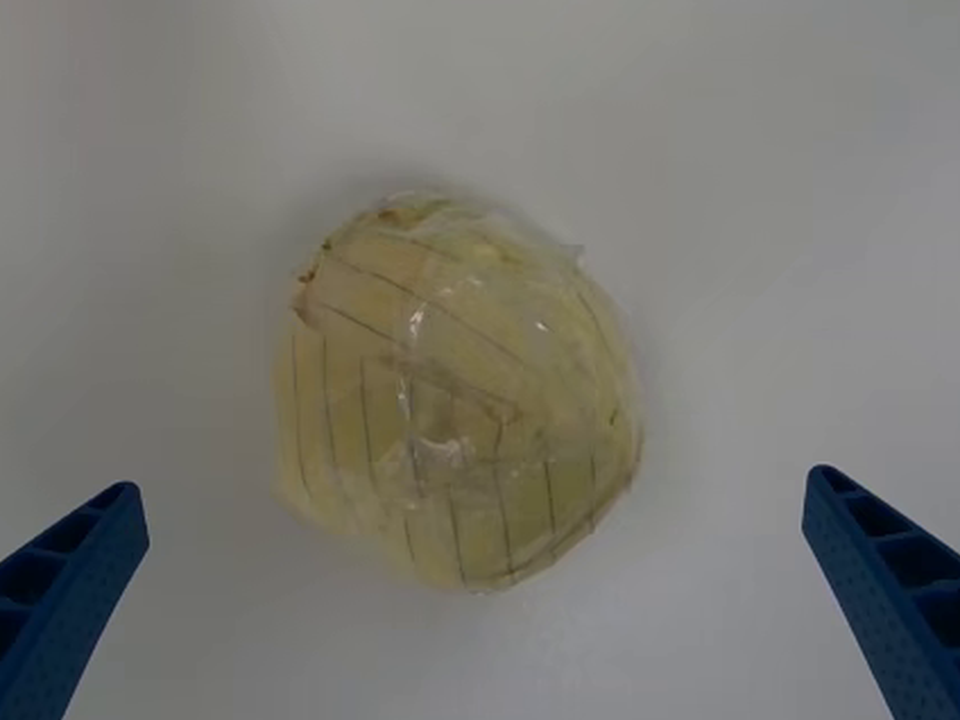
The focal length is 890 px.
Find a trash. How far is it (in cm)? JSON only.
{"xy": [456, 386], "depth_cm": 13.2}
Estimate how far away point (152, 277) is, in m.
0.18
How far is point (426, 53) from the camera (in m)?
0.20
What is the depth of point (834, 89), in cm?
20.7
